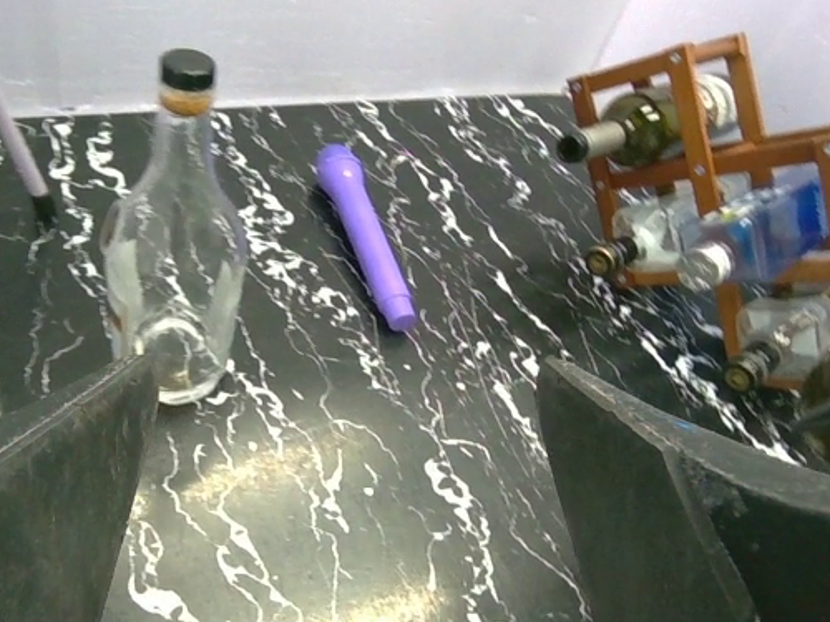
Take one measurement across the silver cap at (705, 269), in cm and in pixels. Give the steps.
Actual size ≈ 3.4 cm
Edges: (697, 247), (713, 287)
Size in the image = √((713 − 697)² + (287 − 247)²) = 43 px
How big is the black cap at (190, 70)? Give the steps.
Actual size ≈ 2.7 cm
Edges: (160, 70), (214, 70)
Size in the image = 214 − 160 = 54 px
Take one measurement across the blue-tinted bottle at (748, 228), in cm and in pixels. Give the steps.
Actual size ≈ 7.6 cm
Edges: (735, 201), (774, 279)
Size in the image = √((774 − 735)² + (279 − 201)²) = 87 px
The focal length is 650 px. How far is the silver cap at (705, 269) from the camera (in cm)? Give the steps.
Distance = focal length × actual size ÷ size in the image = 650 × 3.4 ÷ 43 = 51.4 cm
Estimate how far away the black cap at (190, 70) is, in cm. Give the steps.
Distance = focal length × actual size ÷ size in the image = 650 × 2.7 ÷ 54 = 32.5 cm
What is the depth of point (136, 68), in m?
0.712
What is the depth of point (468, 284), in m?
0.657
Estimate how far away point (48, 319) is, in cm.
51.1
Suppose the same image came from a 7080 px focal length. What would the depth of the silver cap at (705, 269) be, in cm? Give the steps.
Distance = focal length × actual size ÷ size in the image = 7080 × 3.4 ÷ 43 = 559.8 cm
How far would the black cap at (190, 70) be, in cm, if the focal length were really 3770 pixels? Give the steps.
Distance = focal length × actual size ÷ size in the image = 3770 × 2.7 ÷ 54 = 188.5 cm
